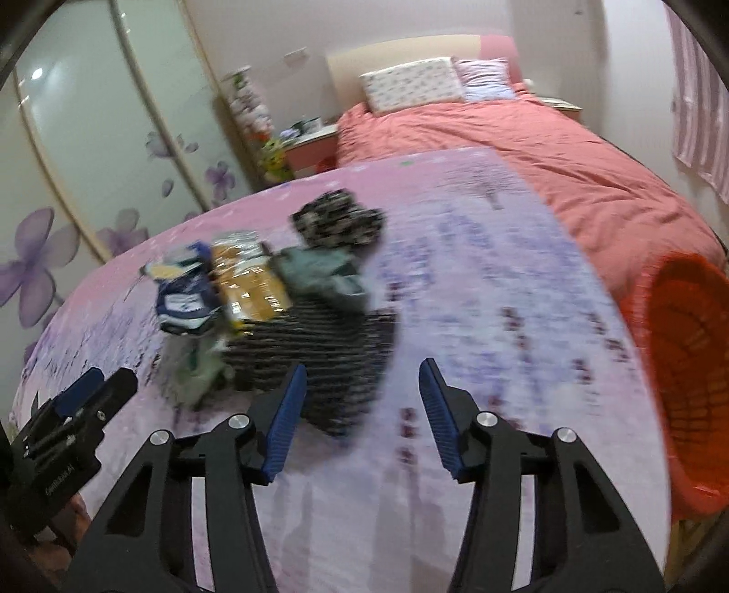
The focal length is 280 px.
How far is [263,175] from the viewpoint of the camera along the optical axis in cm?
205.7

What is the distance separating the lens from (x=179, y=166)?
4.068 feet

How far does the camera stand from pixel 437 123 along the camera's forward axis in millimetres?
1226

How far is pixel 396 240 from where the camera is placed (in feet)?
0.84

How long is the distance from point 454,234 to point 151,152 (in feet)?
5.21

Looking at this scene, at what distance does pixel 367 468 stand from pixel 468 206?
0.25m

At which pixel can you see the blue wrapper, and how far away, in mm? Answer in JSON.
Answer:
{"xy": [187, 292], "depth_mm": 180}

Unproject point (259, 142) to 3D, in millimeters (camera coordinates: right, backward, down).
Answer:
(-810, -1826, -1184)

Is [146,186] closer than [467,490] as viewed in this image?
No

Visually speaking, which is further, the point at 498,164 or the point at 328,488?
the point at 498,164

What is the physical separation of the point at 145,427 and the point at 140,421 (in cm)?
1.2

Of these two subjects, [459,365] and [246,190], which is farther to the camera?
[246,190]

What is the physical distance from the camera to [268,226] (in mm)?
344

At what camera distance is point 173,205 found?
1.21 metres

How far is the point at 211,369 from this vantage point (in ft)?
0.56

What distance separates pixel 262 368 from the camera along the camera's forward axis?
147 millimetres

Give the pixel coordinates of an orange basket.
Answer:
(684, 365)

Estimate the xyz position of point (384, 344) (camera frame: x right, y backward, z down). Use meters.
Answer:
(0.014, -0.185, 0.032)

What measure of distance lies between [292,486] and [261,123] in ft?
7.25
